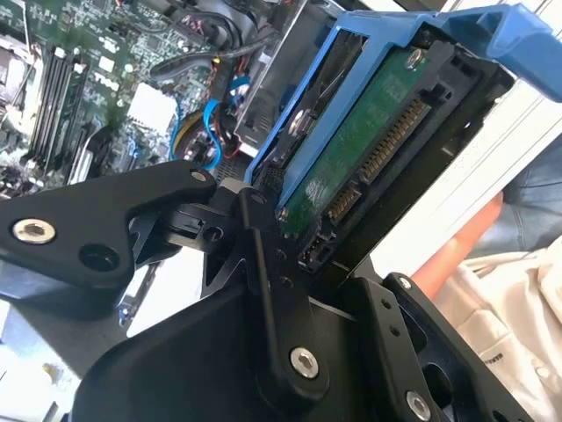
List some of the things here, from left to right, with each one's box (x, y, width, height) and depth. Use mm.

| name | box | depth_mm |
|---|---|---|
| green motherboard | [0, 0, 209, 174] | 365 |
| black cable | [119, 7, 65, 27] | 345 |
| black cable | [150, 32, 129, 48] | 237 |
| black cable | [167, 0, 76, 47] | 358 |
| blue cable | [169, 98, 14, 62] | 338 |
| blue cable | [203, 99, 19, 72] | 296 |
| black cable | [215, 106, 17, 41] | 334 |
| blue cable | [229, 76, 21, 29] | 306 |

